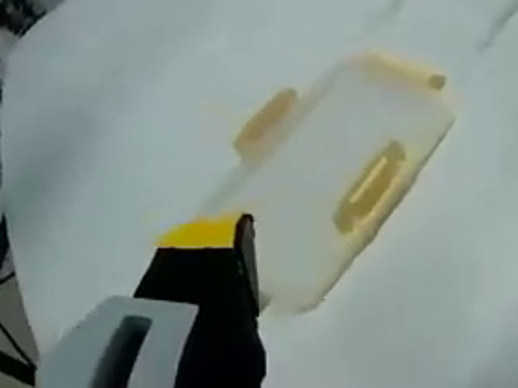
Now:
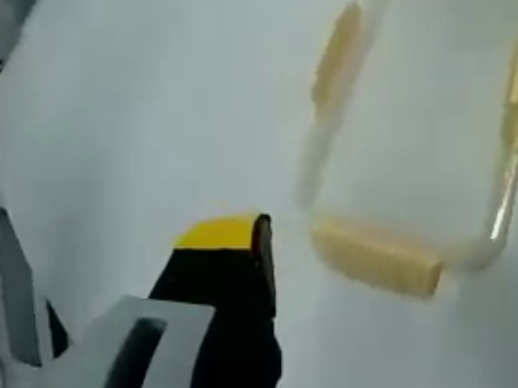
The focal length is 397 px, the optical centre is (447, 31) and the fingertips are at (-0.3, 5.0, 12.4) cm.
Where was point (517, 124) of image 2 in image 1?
[355, 219]
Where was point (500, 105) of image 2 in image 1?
[339, 200]
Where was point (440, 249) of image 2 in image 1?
[278, 289]
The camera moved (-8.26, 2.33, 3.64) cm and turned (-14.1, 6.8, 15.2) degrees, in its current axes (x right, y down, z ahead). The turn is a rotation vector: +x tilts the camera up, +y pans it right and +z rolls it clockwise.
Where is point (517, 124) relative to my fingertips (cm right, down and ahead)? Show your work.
Match in image 1: (355, 219)
Lens distortion: large, but it has little effect on this depth
With the camera's turn undone = (355, 219) rotated by (14.1, -6.8, -15.2) degrees = (352, 136)
Shift in x = 352 - 517 = -165 px
Pixels from centre = 352 - 447 = -95 px
Depth = (focal length * move right - pixels from centre * move ahead) / shift = (397 * (-8.26) - (-95) * 3.64) / (-165) = (-3279.22 - (-345.8)) / (-165) = -2933.42 / (-165) = 17.8 cm
Right of the camera = (x - centre x) * depth / focal length = (517 - 447) * 17.8 / 397 = 3.1 cm
Down from the camera = (y - centre y) * depth / focal length = (124 - 31) * 17.8 / 397 = 4.2 cm
From the fingertips = (right, down, depth) - fingertips = (3.1, 4.2, 17.8) - (-0.3, 5.0, 12.4) = (3.4, -0.8, 5.4) cm
Would the fingertips close on that exact spot? no
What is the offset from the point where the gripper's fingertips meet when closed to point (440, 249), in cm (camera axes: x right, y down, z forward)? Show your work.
Match in image 1: (278, 289)
Lens distortion: too large to triangulate
Depth by eye ≈ 16.4 cm
Right of the camera ≈ -0.3 cm
Down from the camera ≈ 10.0 cm
From the fingertips = (right, down, depth) - fingertips = (-0.3, 10.0, 16.4) - (-0.3, 5.0, 12.4) = (0.0, 5.0, 4.0) cm
Would the fingertips close on that exact spot? no
